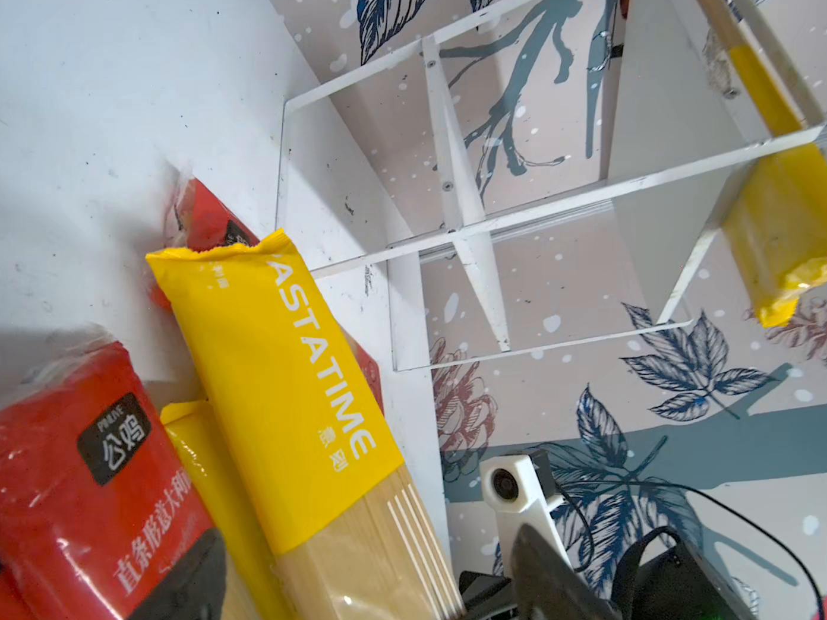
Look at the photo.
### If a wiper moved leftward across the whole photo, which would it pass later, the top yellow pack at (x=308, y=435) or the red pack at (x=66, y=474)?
the red pack

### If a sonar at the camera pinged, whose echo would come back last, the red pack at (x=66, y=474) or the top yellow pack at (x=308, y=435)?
the top yellow pack

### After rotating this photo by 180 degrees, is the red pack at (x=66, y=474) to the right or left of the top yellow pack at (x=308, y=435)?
right

